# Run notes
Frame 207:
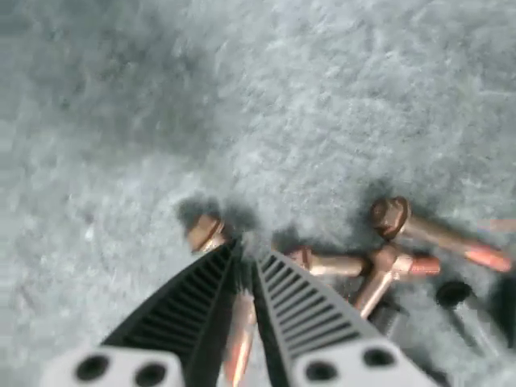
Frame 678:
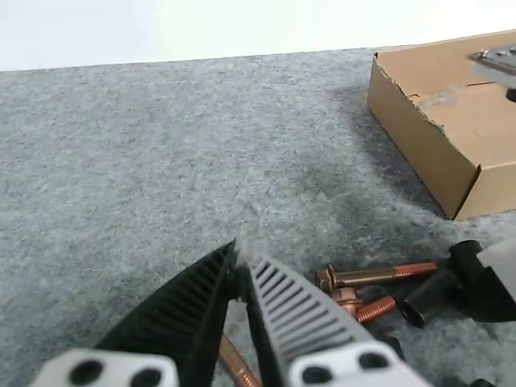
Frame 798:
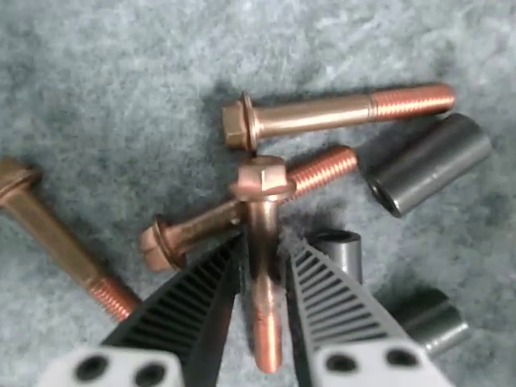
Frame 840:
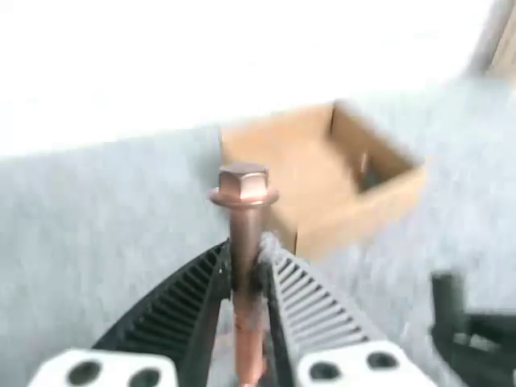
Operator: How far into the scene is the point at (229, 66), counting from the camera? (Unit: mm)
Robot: about 491 millimeters
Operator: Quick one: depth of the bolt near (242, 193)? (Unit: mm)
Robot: about 111 millimeters
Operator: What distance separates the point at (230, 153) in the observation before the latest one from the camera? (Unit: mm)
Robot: about 122 millimeters
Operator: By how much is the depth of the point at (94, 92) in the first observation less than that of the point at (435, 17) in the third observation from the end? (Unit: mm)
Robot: 278 millimeters
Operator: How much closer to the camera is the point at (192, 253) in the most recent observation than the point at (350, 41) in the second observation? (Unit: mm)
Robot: 95 millimeters
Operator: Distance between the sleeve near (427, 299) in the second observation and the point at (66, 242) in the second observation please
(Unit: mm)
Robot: about 241 millimeters
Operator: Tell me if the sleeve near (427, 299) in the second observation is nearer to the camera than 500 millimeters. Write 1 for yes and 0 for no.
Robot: 1
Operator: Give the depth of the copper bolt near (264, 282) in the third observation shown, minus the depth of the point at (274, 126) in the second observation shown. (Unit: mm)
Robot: -233 millimeters
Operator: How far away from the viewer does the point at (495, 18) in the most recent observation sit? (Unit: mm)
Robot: about 563 millimeters
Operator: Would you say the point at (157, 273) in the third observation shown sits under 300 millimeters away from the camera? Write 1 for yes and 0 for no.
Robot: 1
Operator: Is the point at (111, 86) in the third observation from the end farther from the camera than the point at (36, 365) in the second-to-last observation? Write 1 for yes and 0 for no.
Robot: 1
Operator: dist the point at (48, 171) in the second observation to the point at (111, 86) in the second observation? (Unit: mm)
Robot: about 147 millimeters
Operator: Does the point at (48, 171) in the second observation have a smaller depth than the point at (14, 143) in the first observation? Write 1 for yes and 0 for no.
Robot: 0
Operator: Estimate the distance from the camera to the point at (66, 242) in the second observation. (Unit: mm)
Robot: about 263 millimeters
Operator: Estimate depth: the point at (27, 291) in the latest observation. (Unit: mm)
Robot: about 326 millimeters
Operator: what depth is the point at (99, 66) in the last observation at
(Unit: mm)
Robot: about 442 millimeters
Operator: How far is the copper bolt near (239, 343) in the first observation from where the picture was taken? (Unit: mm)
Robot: about 162 millimeters
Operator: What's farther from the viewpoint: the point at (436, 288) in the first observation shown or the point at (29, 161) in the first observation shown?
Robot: the point at (436, 288) in the first observation shown
